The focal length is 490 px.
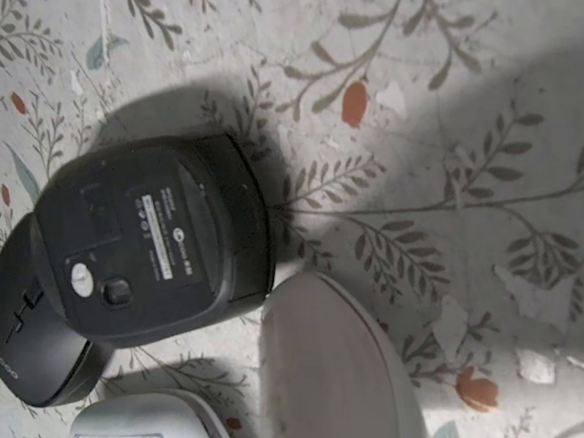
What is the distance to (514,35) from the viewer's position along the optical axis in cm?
10.4

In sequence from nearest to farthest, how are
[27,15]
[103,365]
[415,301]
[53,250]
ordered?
[415,301], [53,250], [27,15], [103,365]

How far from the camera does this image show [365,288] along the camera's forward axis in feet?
0.472

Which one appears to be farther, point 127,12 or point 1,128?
point 1,128

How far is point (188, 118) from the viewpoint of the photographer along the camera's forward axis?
0.171m

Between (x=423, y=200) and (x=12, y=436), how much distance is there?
34.2 cm

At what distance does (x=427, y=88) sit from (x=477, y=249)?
40mm

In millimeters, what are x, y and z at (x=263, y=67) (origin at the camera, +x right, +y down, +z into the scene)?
(-7, -40, 147)

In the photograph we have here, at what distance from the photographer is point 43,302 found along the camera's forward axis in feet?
0.688

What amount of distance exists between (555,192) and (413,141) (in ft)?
0.121

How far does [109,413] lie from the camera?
0.713ft

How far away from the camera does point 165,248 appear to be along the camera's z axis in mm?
148

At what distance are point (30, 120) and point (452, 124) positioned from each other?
182mm

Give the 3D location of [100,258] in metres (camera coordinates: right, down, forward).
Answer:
(-0.058, 0.013, 0.163)

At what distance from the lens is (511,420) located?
0.125m

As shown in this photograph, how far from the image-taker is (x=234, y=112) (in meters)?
0.158

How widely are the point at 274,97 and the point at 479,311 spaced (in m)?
0.081

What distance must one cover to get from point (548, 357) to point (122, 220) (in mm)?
125

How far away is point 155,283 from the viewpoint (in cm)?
15.4

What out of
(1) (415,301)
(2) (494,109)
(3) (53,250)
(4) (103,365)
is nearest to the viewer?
(2) (494,109)

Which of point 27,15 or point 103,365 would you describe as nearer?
point 27,15

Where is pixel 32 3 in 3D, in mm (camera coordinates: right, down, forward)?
(-92, -72, 204)

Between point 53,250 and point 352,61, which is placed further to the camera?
point 53,250
